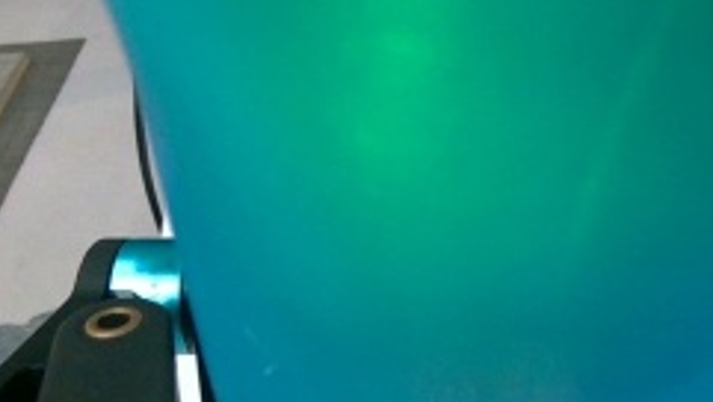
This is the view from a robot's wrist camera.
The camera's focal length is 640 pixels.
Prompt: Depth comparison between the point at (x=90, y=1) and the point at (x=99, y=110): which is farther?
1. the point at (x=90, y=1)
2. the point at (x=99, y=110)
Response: 1. the point at (x=90, y=1)

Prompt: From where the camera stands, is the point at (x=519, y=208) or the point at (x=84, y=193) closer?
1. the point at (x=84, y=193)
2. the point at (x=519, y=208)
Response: 2. the point at (x=519, y=208)

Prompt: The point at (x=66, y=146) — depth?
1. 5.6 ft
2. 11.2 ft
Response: 1. 5.6 ft

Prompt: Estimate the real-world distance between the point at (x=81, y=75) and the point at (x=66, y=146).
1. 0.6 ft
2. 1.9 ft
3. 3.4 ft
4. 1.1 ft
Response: 4. 1.1 ft

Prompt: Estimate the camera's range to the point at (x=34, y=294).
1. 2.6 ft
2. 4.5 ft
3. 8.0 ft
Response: 2. 4.5 ft

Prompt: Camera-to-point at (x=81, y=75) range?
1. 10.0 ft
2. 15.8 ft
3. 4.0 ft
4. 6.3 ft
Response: 4. 6.3 ft

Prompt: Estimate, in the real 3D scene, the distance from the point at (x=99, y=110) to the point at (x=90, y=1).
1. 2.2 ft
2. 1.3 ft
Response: 1. 2.2 ft

